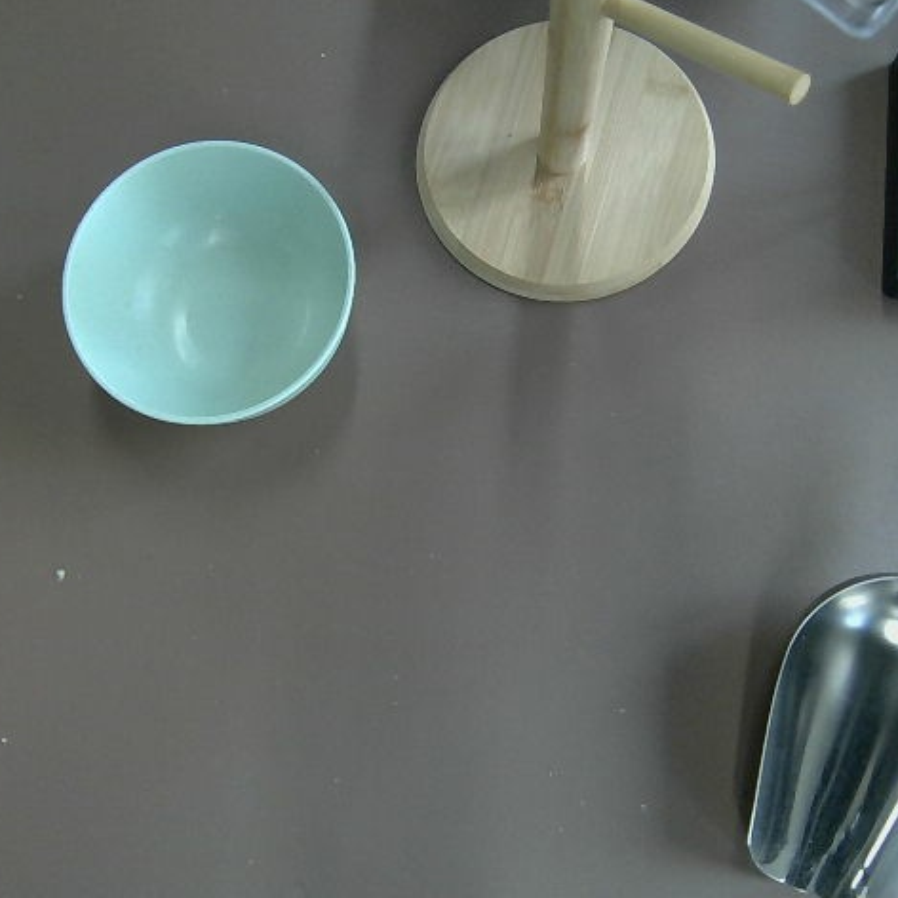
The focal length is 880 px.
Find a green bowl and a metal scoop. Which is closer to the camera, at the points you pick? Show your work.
Green bowl: at (210, 265), depth: about 44.5 cm
Metal scoop: at (895, 722), depth: about 37.1 cm
Compare the depths: 37.1 < 44.5
Closer to the camera: metal scoop
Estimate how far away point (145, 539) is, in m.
0.434
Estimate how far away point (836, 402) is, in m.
0.423
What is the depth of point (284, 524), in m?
0.431
